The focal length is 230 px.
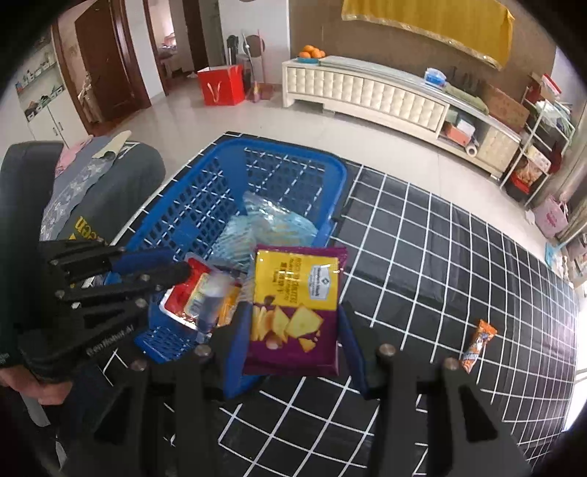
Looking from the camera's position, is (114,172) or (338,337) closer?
(338,337)

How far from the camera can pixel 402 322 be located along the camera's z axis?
0.258m

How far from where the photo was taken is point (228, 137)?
48.7 centimetres

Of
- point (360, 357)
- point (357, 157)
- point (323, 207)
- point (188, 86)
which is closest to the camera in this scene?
point (360, 357)

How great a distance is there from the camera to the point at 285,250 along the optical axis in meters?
0.133

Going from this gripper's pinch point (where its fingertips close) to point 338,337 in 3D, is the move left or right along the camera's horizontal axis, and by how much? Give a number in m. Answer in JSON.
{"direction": "right", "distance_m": 0.022}

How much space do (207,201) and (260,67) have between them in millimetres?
1872

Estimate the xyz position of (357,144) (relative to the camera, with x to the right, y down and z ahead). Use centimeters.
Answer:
(36.7, -60.8, 116.3)

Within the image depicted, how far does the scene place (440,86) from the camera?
0.859 metres

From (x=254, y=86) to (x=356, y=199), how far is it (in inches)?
68.05

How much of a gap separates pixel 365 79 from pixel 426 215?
120.2 cm

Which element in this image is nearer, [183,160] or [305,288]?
[305,288]

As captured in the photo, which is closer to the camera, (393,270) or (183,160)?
(393,270)

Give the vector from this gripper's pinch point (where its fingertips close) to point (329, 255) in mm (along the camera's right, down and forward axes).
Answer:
(20, -33, 2)

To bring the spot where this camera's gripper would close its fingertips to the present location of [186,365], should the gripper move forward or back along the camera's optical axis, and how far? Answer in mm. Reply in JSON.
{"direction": "back", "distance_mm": 64}

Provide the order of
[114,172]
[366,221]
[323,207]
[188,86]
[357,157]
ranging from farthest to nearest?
1. [188,86]
2. [357,157]
3. [114,172]
4. [366,221]
5. [323,207]

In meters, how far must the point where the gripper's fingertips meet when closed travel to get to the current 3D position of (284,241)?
0.101

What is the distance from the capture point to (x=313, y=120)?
131.3cm

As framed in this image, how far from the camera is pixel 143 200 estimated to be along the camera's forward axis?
0.591 m

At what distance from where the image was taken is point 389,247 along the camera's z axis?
0.316 m

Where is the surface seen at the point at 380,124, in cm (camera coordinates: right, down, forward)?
(59.8, -86.9, 130.1)

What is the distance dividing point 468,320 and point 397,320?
5.00 inches

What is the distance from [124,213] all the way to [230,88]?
4.564 feet

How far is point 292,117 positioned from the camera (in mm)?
1336

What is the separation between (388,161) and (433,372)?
1.244 meters

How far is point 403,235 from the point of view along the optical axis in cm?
32.7

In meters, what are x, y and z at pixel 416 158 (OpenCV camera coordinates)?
(0.730, -0.544, 1.116)
